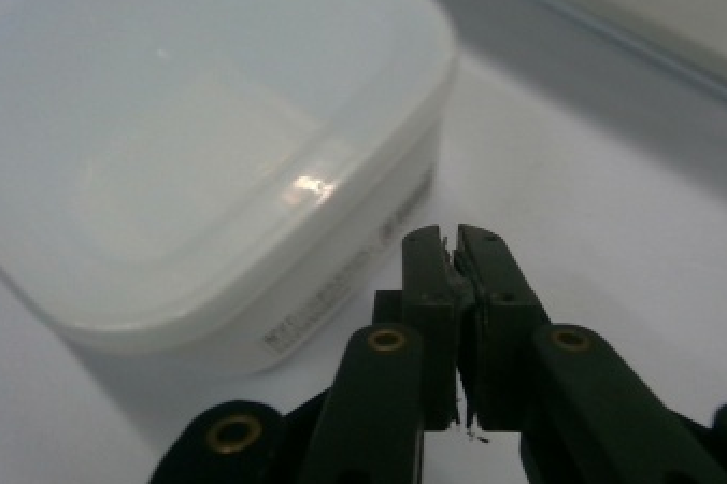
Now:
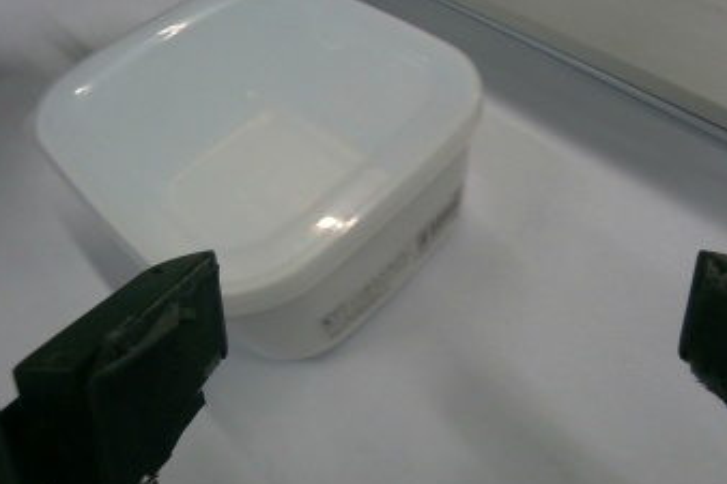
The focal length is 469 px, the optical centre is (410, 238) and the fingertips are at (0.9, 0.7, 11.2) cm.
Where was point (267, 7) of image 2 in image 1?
out of view
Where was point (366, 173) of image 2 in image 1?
[322, 146]
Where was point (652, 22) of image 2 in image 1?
out of view
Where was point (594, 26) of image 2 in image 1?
out of view
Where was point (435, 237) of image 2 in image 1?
[403, 226]
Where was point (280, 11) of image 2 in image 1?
out of view
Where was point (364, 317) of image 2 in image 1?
[320, 323]
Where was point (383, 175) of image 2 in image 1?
[344, 147]
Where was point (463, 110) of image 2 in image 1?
[435, 71]
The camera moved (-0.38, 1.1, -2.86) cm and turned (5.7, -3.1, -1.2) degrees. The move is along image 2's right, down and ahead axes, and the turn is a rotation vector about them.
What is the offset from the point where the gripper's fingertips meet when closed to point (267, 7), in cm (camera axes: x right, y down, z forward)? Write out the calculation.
Same point in image 1: out of view, so can't triangulate
Depth ~ 17.2 cm
Right of the camera = (x - centre x) * depth / focal length = (267 - 410) * 17.2 / 469 = -5.2 cm
Down from the camera = (y - centre y) * depth / focal length = (7 - 238) * 17.2 / 469 = -8.5 cm
Offset = (right, down, depth) - fingertips = (-5.2, -8.5, 17.2) - (0.9, 0.7, 11.2) = (-6.1, -9.2, 6.0) cm
If I closed now, would that point be between the fingertips? no
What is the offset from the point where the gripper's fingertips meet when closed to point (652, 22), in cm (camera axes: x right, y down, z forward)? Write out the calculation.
Same point in image 1: out of view, so can't triangulate
Depth ~ 23.4 cm
Right of the camera ~ 12.2 cm
Down from the camera ~ -10.9 cm
Offset = (right, down, depth) - fingertips = (12.2, -10.9, 23.4) - (0.9, 0.7, 11.2) = (11.3, -11.6, 12.2) cm
If I closed now, would that point be between the fingertips? no
